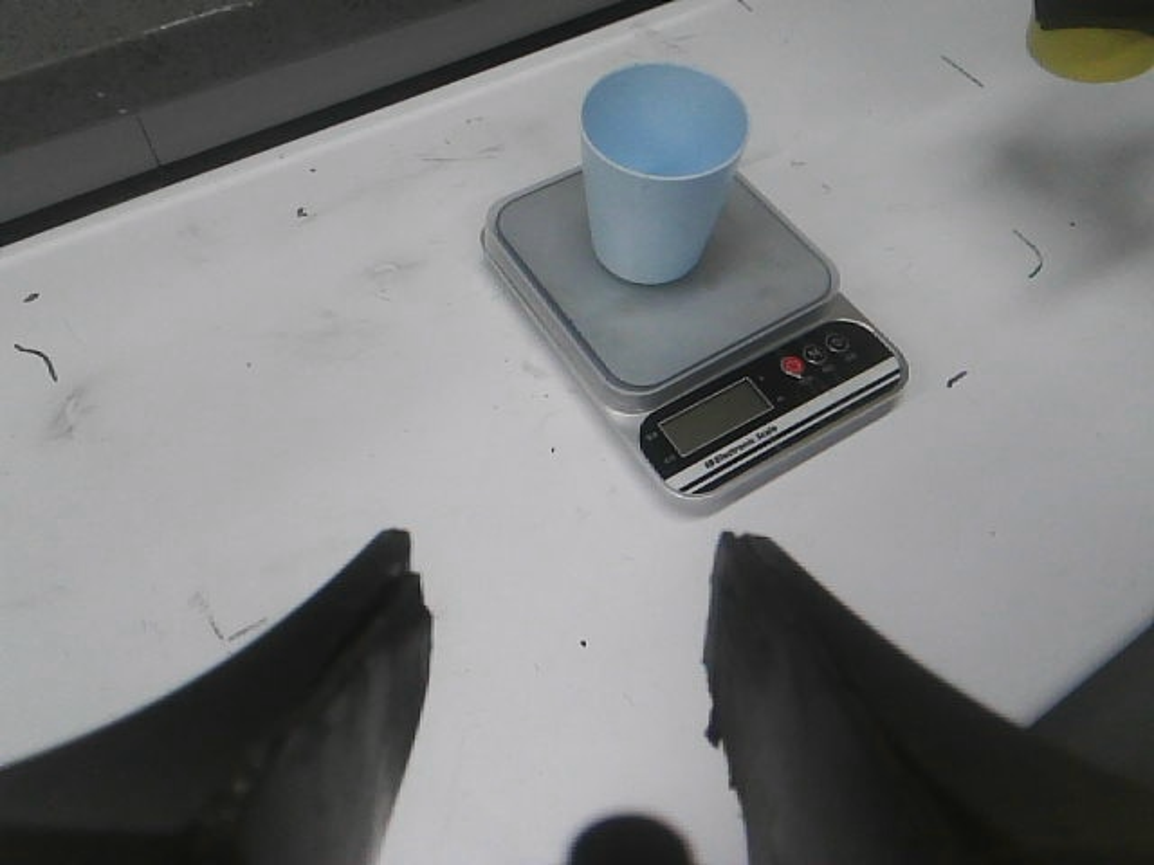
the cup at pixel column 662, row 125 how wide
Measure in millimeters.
65
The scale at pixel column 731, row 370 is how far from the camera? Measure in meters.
0.430
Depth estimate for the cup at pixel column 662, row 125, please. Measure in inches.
16.6
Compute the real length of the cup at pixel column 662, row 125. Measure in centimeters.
10.0
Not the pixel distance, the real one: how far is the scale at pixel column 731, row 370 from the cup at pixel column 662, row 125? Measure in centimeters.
12.2
